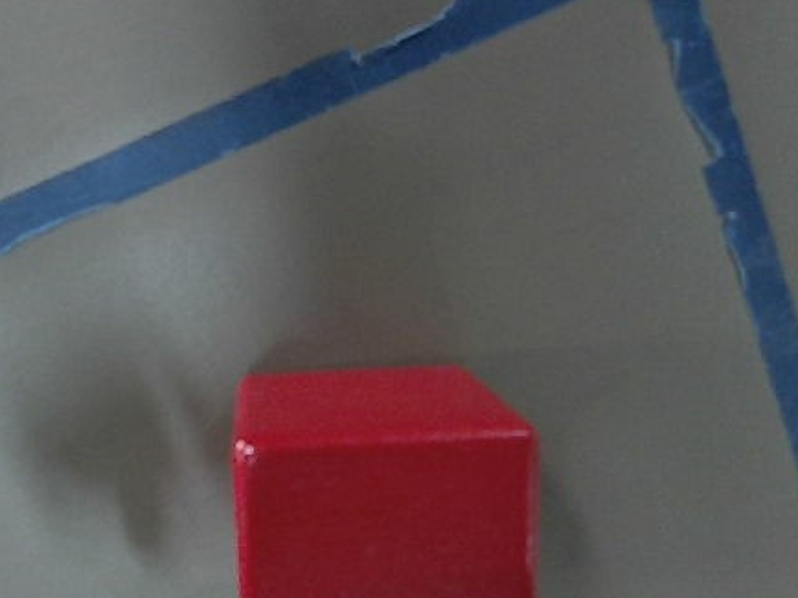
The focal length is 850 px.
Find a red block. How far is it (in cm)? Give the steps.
Position in the image: (388, 483)
Endpoints: (239, 543), (535, 530)
Apparent size = sqrt((535 - 239)^2 + (543 - 530)^2) = 296 px
Actual size: about 4.7 cm
Depth = focal length * actual size / apparent size = 850 * 4.7 / 296 = 13.5 cm
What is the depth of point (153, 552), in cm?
18.9
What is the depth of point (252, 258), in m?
0.177
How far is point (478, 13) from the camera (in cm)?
17.0
